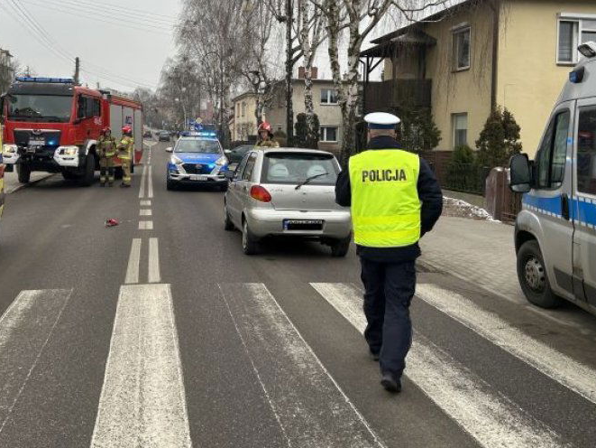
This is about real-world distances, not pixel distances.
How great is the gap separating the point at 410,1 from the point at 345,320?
53.6 ft

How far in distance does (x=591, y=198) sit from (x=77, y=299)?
16.1ft

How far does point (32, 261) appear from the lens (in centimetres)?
923

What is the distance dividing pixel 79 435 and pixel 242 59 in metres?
42.5

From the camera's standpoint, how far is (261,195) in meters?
9.71

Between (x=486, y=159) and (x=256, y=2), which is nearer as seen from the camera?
(x=486, y=159)

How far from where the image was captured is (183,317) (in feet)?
21.0

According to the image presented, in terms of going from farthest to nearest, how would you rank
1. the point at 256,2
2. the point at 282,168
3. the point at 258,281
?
the point at 256,2 → the point at 282,168 → the point at 258,281

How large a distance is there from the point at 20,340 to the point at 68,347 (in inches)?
18.3

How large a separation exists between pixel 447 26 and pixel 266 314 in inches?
912

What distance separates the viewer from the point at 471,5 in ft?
76.5

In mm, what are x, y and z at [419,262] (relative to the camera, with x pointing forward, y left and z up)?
(10257, -1765, -557)

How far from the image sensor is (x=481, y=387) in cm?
474

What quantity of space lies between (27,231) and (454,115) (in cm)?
1929

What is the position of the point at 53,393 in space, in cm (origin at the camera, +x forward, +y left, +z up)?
(439, 157, -108)

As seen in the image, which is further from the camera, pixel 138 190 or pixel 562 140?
pixel 138 190

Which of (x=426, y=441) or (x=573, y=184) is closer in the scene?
(x=426, y=441)

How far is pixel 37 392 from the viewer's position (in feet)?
14.4

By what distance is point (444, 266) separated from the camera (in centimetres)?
994

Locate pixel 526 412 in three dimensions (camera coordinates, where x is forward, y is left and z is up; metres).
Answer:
(4.33, -1.38, -1.14)

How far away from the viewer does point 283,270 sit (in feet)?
29.5

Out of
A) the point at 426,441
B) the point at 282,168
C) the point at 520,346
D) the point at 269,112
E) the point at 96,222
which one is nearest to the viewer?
the point at 426,441

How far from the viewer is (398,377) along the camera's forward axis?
459cm
